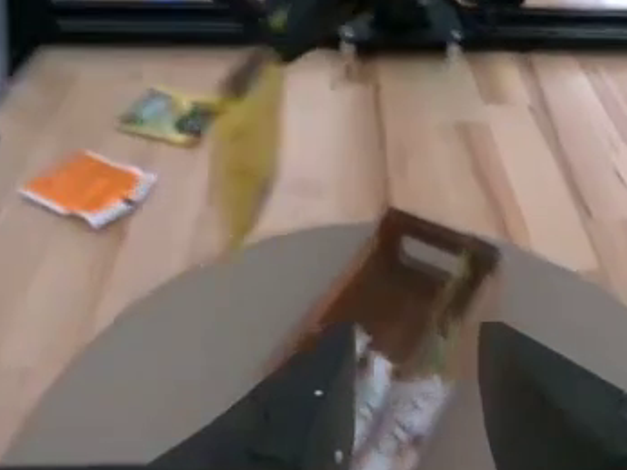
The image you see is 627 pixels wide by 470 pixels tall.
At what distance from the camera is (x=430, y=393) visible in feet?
0.766

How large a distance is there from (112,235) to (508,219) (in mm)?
275

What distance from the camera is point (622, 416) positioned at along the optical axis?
2.58 inches

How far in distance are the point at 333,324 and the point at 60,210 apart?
231 millimetres

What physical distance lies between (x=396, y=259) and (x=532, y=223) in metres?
0.135

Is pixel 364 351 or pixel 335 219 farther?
pixel 335 219

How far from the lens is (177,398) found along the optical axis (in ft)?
1.034

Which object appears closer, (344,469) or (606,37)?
(344,469)

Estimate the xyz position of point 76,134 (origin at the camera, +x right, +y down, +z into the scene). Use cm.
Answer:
(-19.1, -8.1, 49.8)

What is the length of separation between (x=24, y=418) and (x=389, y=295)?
0.660 feet

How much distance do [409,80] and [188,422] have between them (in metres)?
0.380

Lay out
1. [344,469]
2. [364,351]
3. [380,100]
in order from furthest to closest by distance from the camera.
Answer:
1. [380,100]
2. [364,351]
3. [344,469]

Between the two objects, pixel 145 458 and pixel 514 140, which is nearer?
pixel 145 458

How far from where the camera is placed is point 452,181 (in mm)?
445

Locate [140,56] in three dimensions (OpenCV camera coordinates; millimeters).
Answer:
(-167, -173, 592)

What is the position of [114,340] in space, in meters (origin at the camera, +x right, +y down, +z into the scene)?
(-0.112, 0.060, 0.345)

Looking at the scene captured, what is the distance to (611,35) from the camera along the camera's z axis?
23.42 inches

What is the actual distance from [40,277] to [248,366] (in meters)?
0.152

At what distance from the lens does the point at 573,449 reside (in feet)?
0.221

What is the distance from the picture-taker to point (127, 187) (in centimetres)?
44.0

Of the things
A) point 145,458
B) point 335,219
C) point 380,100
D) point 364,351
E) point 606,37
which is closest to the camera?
point 364,351

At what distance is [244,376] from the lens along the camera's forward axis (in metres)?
0.323

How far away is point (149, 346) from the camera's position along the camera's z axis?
0.341 metres
